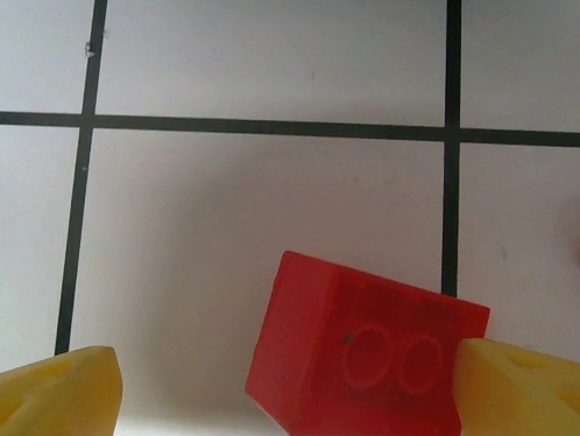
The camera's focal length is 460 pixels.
### farther from camera: the red lego near <368, 364> or point <197, 175>?
A: point <197, 175>
B: the red lego near <368, 364>
A

### At what distance from the camera does point <520, 132> appear?
A: 21 centimeters
B: 7 centimeters
C: 4 centimeters
D: 12 centimeters
D

### Using depth, how far is point <520, 132> from the red lego near <368, 364>?
A: 1 centimeter
B: 2 centimeters
C: 7 centimeters
D: 4 centimeters
C

### Estimate depth: point <172, 177>.
A: 12 centimeters
B: 7 centimeters
A

### I'm wondering how far point <566, 366> is from point <172, 177>.
A: 2 centimeters
B: 10 centimeters
C: 4 centimeters
D: 21 centimeters
B

